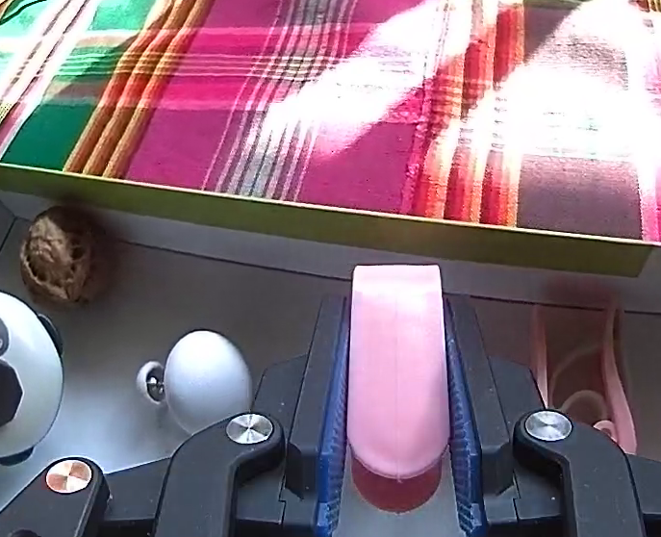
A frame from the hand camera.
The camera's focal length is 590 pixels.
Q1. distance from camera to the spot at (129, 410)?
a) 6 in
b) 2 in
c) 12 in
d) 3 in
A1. a

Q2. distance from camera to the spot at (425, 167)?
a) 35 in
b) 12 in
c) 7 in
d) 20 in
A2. c

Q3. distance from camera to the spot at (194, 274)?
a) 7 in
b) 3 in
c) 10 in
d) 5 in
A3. a

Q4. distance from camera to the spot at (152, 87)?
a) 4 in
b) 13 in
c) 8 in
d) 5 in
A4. c

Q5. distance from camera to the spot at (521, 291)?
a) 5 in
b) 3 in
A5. a

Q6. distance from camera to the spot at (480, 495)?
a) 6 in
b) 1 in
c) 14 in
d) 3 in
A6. d

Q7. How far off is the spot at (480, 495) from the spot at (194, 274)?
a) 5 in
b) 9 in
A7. a

